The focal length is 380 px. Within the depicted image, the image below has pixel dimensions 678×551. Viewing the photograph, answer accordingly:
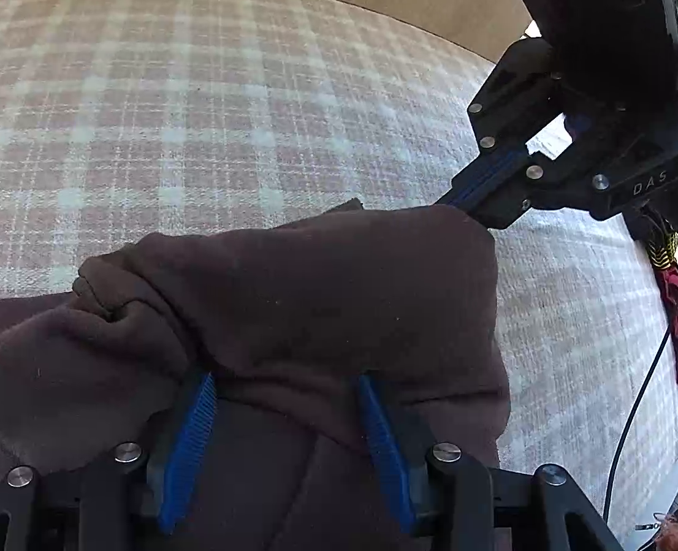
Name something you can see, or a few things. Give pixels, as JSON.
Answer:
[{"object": "brown garment", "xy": [304, 307]}, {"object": "pink checked cloth", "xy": [144, 111]}]

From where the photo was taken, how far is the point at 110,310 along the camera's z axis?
98mm

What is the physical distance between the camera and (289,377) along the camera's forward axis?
0.12 metres

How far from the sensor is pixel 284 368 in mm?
116

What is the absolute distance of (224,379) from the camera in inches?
4.46
